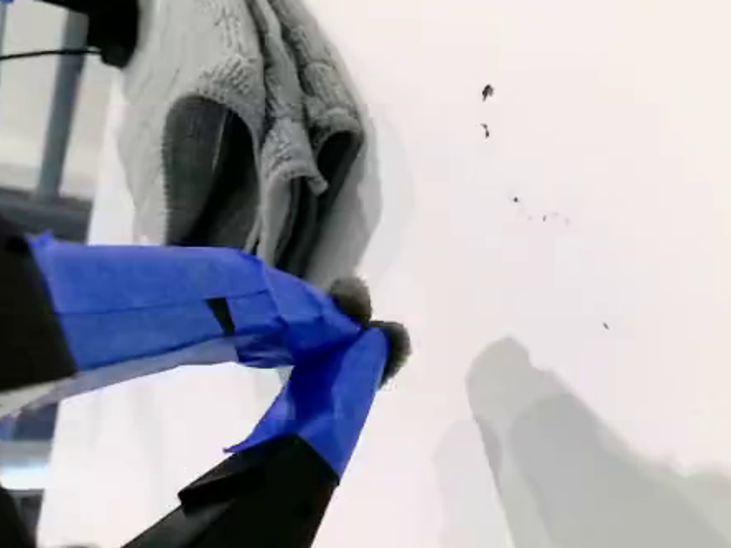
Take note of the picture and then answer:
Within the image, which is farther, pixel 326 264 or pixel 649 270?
pixel 326 264

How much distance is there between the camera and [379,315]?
0.19 metres

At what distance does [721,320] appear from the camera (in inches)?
4.05

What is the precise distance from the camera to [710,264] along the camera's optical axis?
10.6cm

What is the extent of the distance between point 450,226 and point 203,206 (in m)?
0.11

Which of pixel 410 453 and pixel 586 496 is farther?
pixel 410 453

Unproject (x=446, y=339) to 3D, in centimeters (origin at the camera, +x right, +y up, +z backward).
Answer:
(1.8, -1.4, -16.2)

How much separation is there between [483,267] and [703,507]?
0.218ft

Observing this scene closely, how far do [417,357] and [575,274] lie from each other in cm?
5.3

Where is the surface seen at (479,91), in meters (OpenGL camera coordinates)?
(0.025, 0.041, -0.164)

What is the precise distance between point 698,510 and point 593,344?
31mm

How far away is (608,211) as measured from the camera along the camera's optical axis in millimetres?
125

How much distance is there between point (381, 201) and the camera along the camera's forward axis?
0.652 ft

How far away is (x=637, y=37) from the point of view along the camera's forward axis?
124 mm

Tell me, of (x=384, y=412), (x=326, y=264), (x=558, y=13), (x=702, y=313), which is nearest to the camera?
(x=702, y=313)

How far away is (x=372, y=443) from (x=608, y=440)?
0.254 feet

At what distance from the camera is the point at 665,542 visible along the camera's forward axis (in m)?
0.11

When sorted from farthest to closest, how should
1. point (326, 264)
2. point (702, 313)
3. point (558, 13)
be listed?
point (326, 264), point (558, 13), point (702, 313)

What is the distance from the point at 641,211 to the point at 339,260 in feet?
0.37

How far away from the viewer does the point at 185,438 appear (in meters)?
0.34

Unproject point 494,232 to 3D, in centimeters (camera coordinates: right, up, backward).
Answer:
(2.7, 0.9, -15.2)

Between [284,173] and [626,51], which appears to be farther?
[284,173]

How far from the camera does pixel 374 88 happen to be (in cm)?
21.1
